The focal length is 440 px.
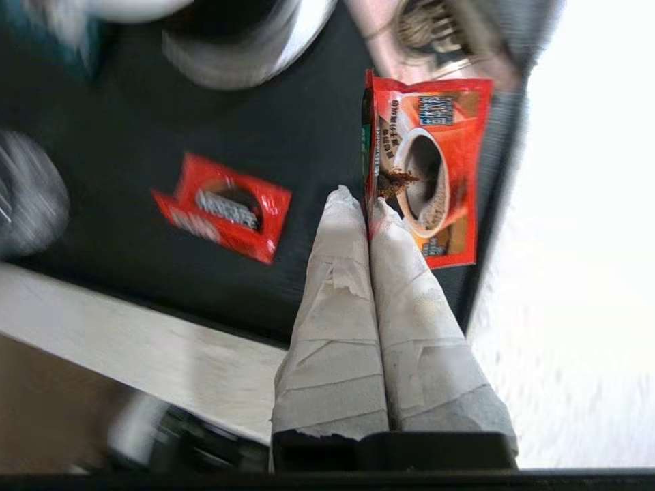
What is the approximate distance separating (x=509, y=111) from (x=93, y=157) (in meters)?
0.236

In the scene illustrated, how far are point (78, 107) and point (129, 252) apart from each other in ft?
0.294

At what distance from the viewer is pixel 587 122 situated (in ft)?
0.687

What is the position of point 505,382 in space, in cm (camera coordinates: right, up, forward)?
(9.7, -7.4, 23.7)

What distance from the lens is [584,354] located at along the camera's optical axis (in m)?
0.221

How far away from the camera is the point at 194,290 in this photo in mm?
266

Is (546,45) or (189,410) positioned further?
(189,410)

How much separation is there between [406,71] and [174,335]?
0.670ft

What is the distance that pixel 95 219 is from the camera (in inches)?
10.66

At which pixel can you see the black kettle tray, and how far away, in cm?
(127, 136), 25.8 cm

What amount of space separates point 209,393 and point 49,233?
0.455ft

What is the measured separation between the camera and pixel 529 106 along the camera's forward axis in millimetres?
219

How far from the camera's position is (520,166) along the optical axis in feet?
0.739

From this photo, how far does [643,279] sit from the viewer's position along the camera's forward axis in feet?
0.692

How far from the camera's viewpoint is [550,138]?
21.9 centimetres

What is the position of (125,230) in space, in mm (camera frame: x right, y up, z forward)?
(-123, 9, 269)

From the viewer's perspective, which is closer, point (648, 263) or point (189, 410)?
point (648, 263)

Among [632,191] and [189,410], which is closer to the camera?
[632,191]
